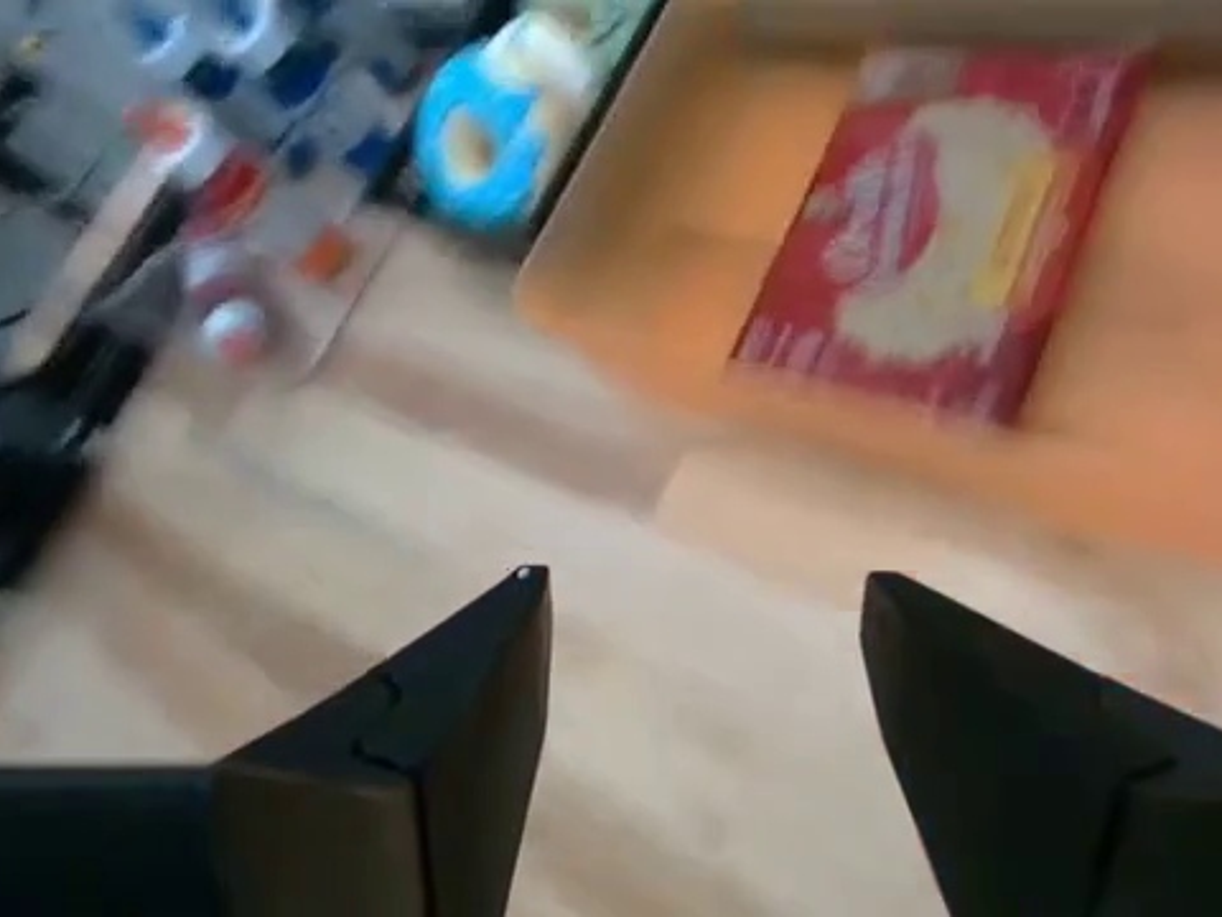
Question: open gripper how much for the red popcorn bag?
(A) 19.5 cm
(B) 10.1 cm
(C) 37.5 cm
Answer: B

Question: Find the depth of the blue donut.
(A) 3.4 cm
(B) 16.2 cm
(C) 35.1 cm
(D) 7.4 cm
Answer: C

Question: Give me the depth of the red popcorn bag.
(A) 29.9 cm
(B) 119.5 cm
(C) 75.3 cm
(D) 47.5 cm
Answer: A

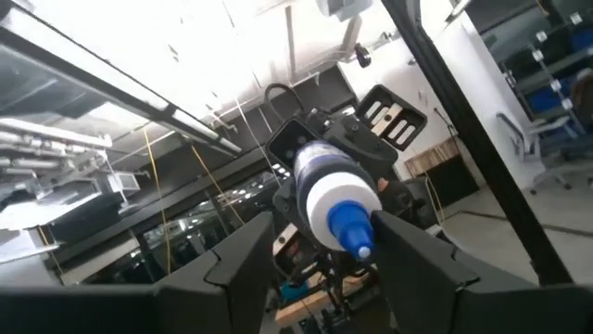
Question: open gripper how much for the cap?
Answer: 1.2 cm

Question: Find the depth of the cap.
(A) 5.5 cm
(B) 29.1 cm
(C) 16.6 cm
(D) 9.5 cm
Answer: D

